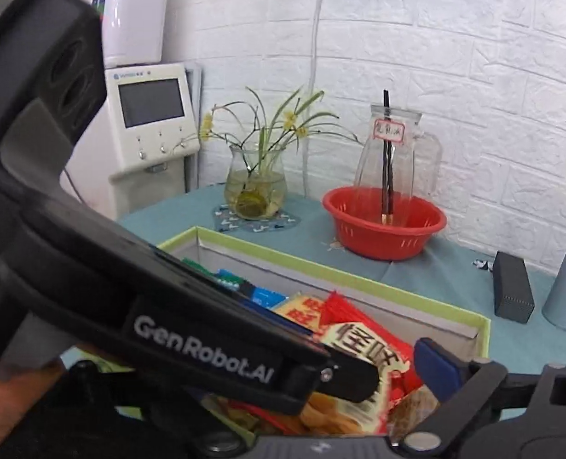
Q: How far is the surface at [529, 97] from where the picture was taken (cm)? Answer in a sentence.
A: The surface at [529, 97] is at a depth of 40.0 cm.
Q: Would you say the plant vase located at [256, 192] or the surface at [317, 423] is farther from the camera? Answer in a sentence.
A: Comparing the plant vase located at [256, 192] with the surface at [317, 423], the object at greater depth is the plant vase located at [256, 192].
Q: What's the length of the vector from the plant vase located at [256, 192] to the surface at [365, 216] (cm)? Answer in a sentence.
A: Between the plant vase located at [256, 192] and the surface at [365, 216], the distance is 18.3 cm.
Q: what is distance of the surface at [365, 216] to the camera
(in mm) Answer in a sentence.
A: Along the camera's viewing axis, the surface at [365, 216] is 529 mm out.
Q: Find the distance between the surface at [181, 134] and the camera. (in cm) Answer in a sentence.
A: From the lens, the surface at [181, 134] is about 74.3 cm away.
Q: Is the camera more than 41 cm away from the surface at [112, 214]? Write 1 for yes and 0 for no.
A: 1
